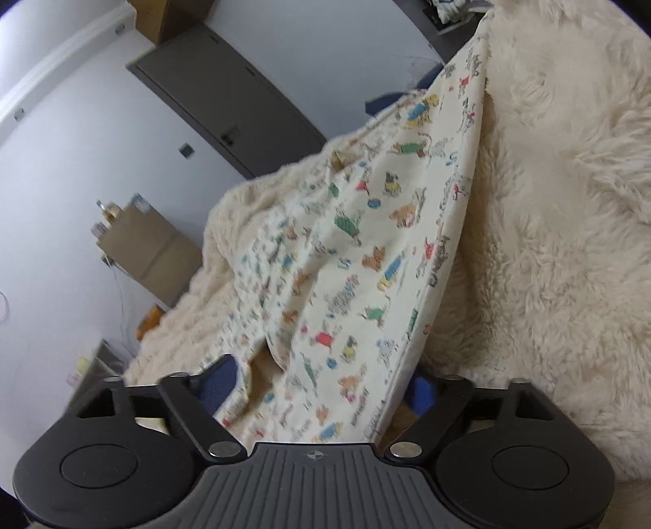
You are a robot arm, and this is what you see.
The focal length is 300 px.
Which is farther away in this picture, the spot at (x=229, y=285) or the spot at (x=270, y=131)?
Answer: spot at (x=270, y=131)
Which is farther away in this picture, the spot at (x=132, y=171) or the spot at (x=410, y=73)?
Answer: spot at (x=132, y=171)
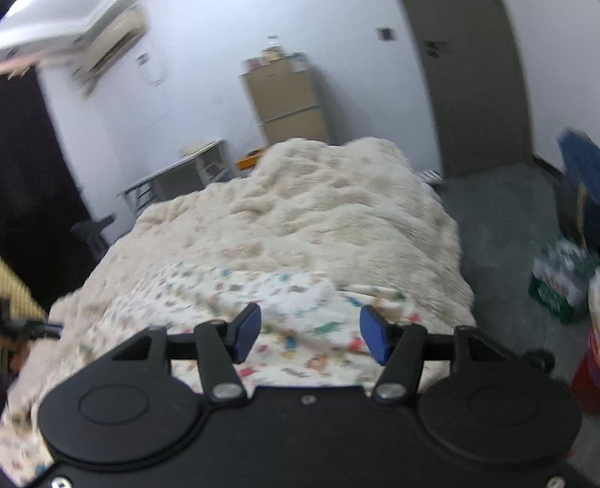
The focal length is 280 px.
Which is farther away in this picture, the spot at (x=251, y=380) or the spot at (x=413, y=77)?
Answer: spot at (x=413, y=77)
Which is farther away in this picture, the spot at (x=138, y=69) or the spot at (x=539, y=164)?
Answer: spot at (x=138, y=69)
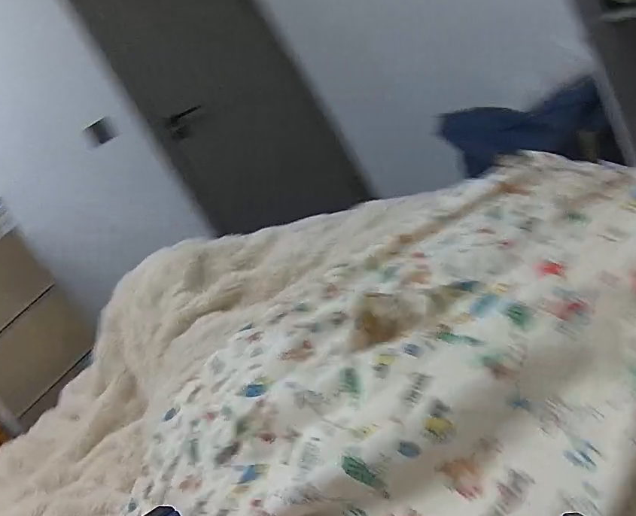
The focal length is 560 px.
Which is farther away in this picture, the spot at (x=455, y=393) or the spot at (x=438, y=12)?
Answer: spot at (x=438, y=12)
Which is farther away in this picture, the spot at (x=241, y=67) or the spot at (x=429, y=484)?
Answer: spot at (x=241, y=67)
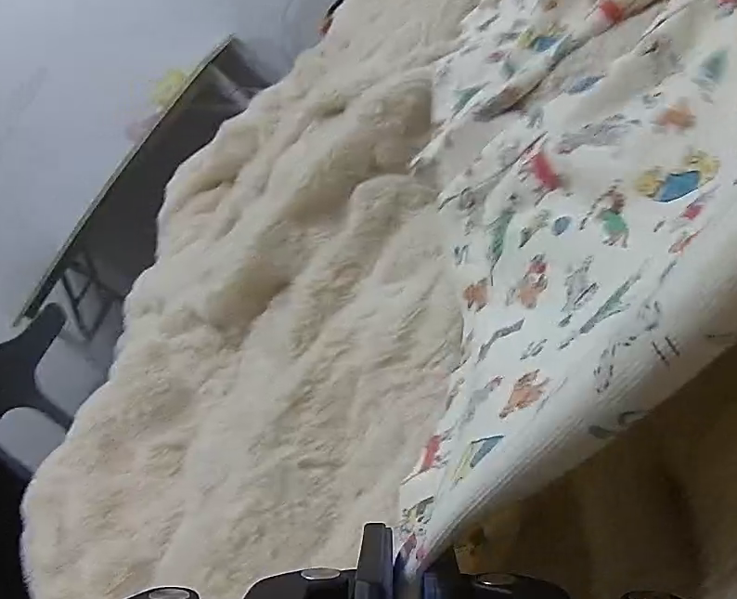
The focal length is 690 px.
Which is farther away in this picture, the spot at (x=239, y=407) or the spot at (x=101, y=93)?
Answer: spot at (x=101, y=93)
Which is farther away in this picture, the spot at (x=368, y=3) or the spot at (x=210, y=306)?
Answer: spot at (x=368, y=3)
